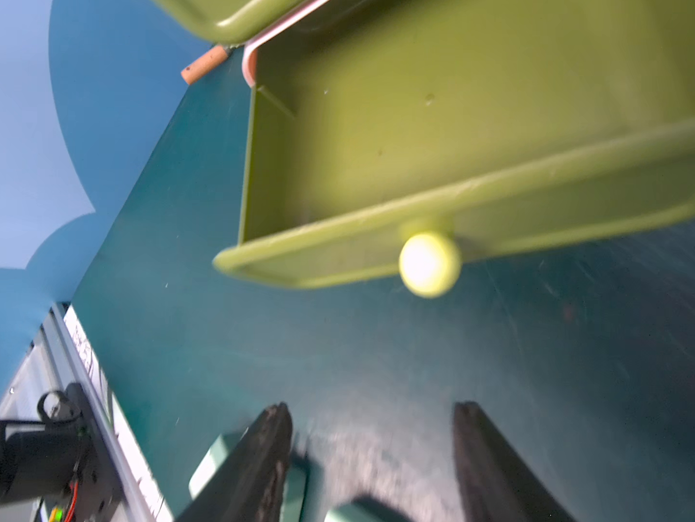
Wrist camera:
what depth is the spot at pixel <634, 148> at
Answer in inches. 3.1
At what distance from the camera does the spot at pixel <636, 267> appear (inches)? 6.9
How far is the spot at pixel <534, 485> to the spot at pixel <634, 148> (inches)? 3.1
